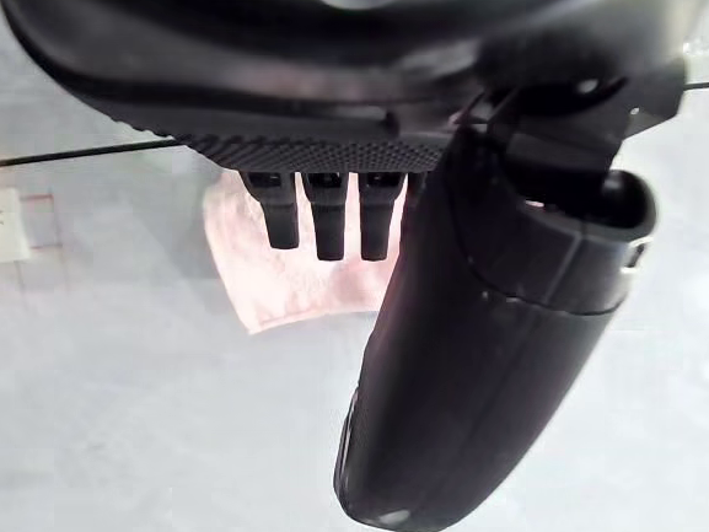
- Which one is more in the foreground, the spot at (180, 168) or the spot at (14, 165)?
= spot at (180, 168)
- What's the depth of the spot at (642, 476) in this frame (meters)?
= 0.340
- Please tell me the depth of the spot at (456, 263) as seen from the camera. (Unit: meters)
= 0.056
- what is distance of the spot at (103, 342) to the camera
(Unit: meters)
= 0.506
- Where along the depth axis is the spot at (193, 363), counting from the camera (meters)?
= 0.471
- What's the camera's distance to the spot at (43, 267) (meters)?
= 0.518
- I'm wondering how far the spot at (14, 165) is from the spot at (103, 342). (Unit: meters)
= 0.248
